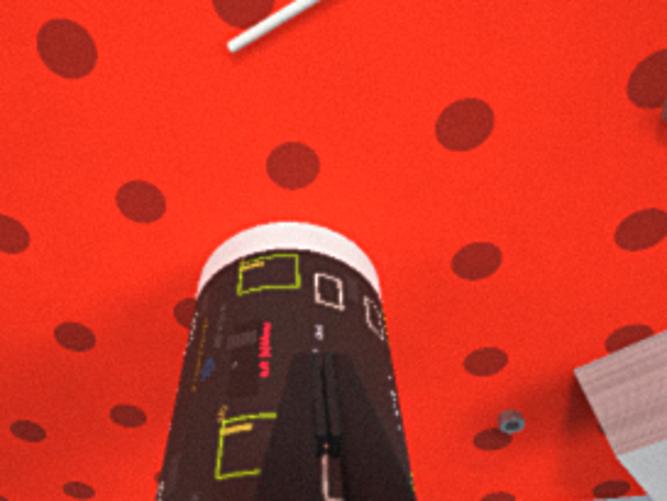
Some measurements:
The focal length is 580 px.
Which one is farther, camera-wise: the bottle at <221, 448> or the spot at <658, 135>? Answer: I think the spot at <658, 135>.
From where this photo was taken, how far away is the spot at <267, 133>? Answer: Roughly 7.1 in.
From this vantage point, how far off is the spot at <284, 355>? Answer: It's about 6.0 in away.
